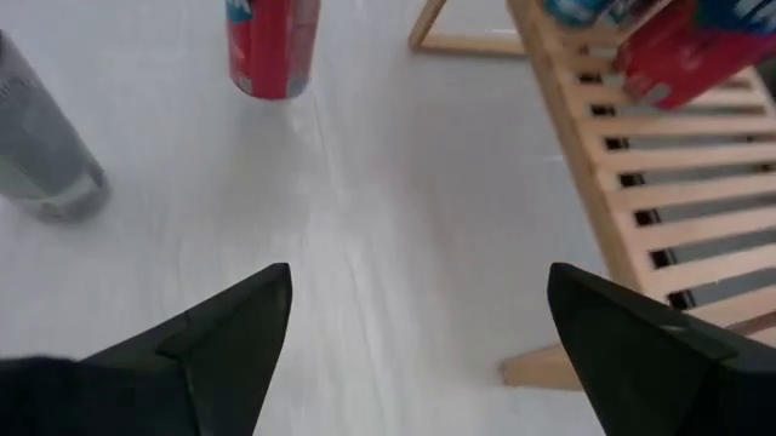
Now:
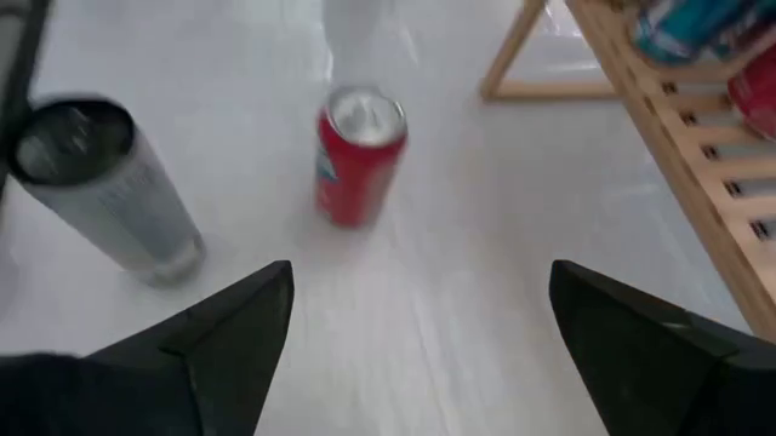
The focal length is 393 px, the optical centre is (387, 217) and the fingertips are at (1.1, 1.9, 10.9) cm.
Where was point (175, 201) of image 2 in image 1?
[60, 124]
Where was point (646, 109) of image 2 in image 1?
[547, 67]
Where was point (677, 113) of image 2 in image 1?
[573, 74]
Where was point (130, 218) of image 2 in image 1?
[5, 142]
